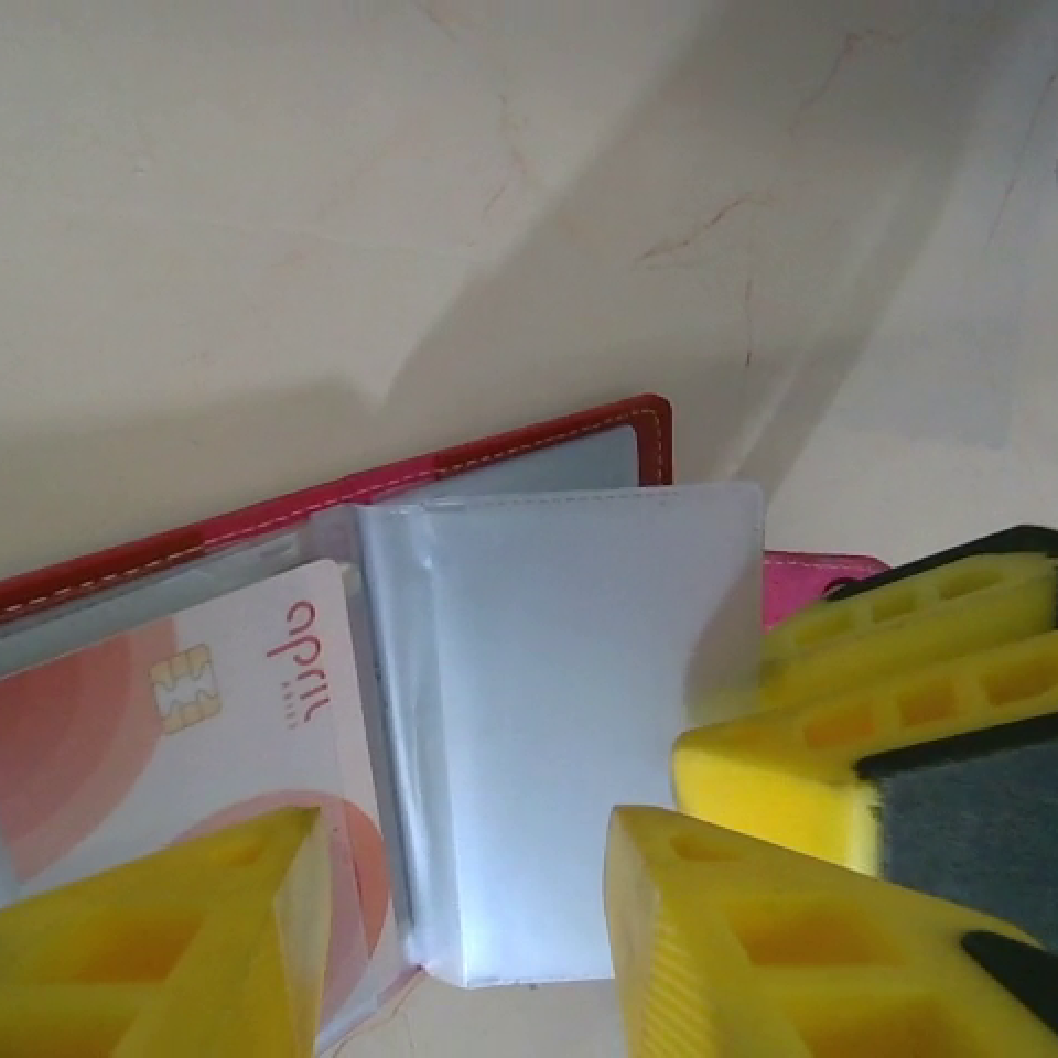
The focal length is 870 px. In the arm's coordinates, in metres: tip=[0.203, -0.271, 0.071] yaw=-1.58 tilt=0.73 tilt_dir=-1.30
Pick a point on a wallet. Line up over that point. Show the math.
Wallet: pixel (479, 545)
Going straight down, the gripper lands at: (260, 703)
Error right in the picture ≈ 0.032 m
Error up in the picture ≈ 0.020 m
Picture right, in the arm's axes = (cos(yaw), sin(yaw)) = (cos(-1.58), sin(-1.58)) = (-0.009, -1.000)
Picture up, in the arm's axes = (-sin(yaw), cos(yaw)) = (1.000, -0.009)
Move = error right · picture right + error up · picture up = 0.032 · (-0.009, -1.000) + 0.020 · (1.000, -0.009) = (0.020, -0.032) m
Goal = tip + move = (0.203, -0.271) + (0.020, -0.032) = (0.223, -0.303) m
Length of the move = √(0.020² + (-0.032)²) = 0.038 m
Lined up already (within 0.02 m)? 0.038 ≥ 0.02, so no
